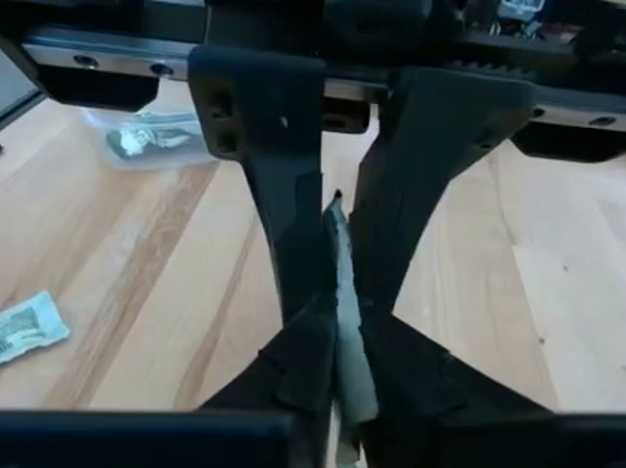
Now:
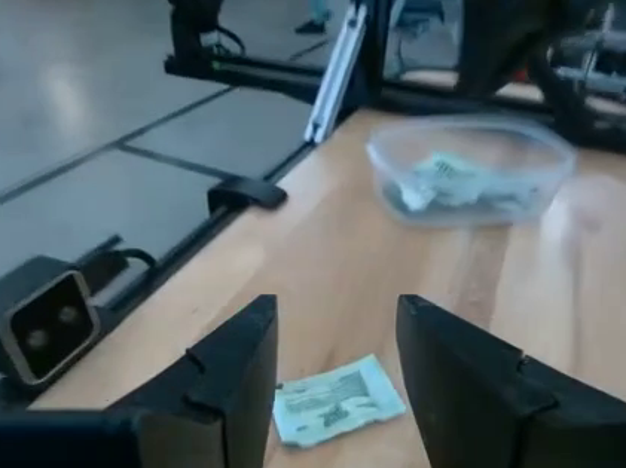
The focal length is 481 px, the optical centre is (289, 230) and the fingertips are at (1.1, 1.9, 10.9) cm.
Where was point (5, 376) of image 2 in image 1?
out of view
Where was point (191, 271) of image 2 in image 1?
out of view
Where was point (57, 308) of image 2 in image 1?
out of view
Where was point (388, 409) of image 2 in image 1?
[53, 335]
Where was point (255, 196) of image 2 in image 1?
out of view
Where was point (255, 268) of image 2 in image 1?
out of view
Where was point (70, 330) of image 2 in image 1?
out of view
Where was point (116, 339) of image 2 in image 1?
out of view
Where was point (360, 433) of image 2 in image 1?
[22, 359]
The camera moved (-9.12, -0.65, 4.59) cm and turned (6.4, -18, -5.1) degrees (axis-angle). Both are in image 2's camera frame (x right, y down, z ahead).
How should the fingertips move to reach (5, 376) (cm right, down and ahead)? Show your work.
In image 1: out of view, so can't triangulate
Depth ≈ 22.2 cm
Right of the camera ≈ -13.3 cm
Down from the camera ≈ 6.8 cm
From the fingertips = (right, down, depth) - fingertips = (-13.3, 6.8, 22.2) - (1.1, 1.9, 10.9) = (-14.4, 4.9, 11.3) cm
If I closed now, would that point be between the fingertips? no
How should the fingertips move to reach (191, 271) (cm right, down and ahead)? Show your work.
In image 1: out of view, so can't triangulate
Depth ≈ 30.4 cm
Right of the camera = (x - centre x) · depth / focal length = (191 - 289) · 30.4 / 481 = -6.2 cm
Down from the camera = (y - centre y) · depth / focal length = (271 - 230) · 30.4 / 481 = 2.6 cm
From the fingertips = (right, down, depth) - fingertips = (-6.2, 2.6, 30.4) - (1.1, 1.9, 10.9) = (-7.3, 0.7, 19.5) cm
If I closed now, would that point be between the fingertips? no
